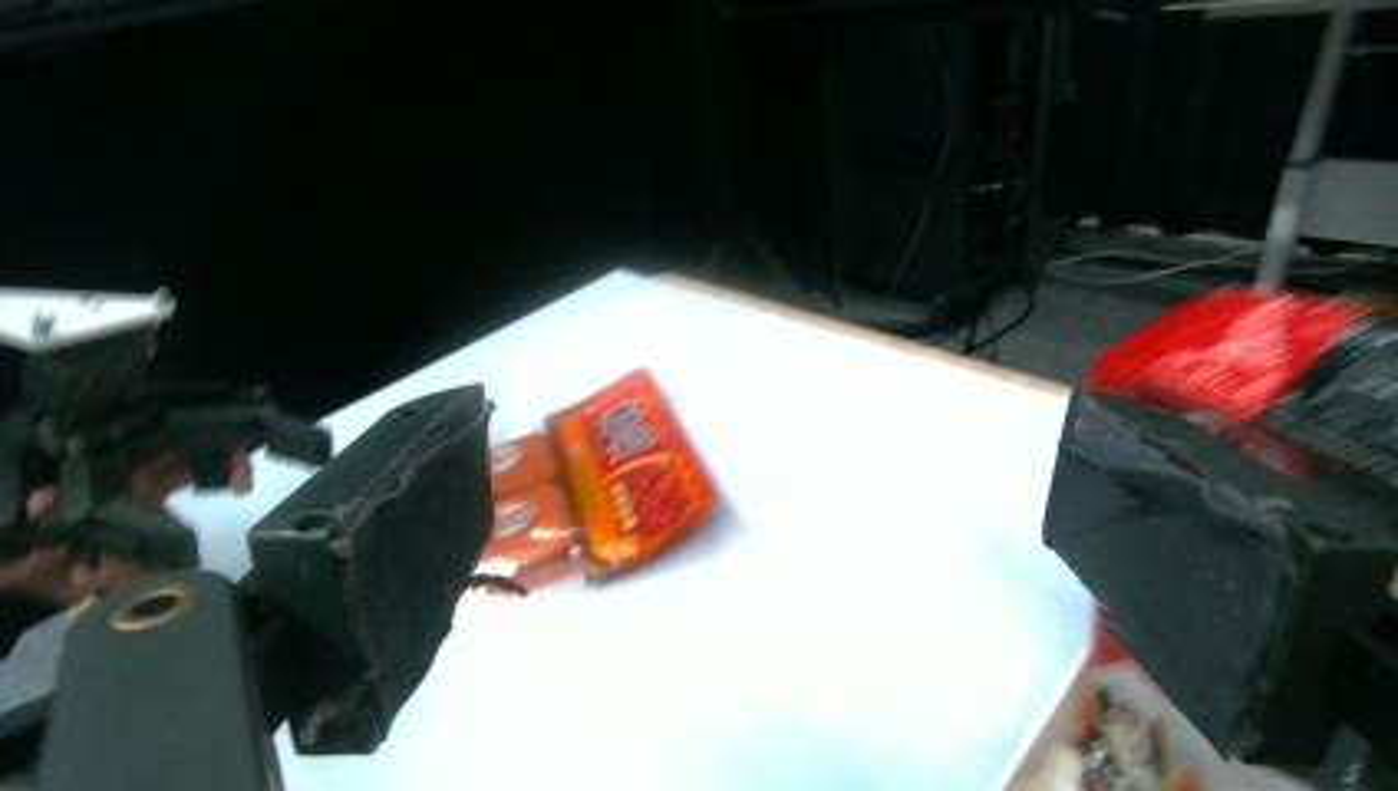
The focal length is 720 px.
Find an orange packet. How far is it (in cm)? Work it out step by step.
Position in the image: (644, 489)
Endpoints: (575, 502), (687, 438)
Size in pixels = √((687 - 575)² + (502 - 438)²) = 129 px
True size ≈ 8.6 cm
Distance = focal length · true size / size in pixels = 720 · 8.6 / 129 = 48.0 cm
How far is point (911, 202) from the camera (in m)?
1.558
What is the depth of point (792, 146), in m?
1.526
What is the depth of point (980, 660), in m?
0.329
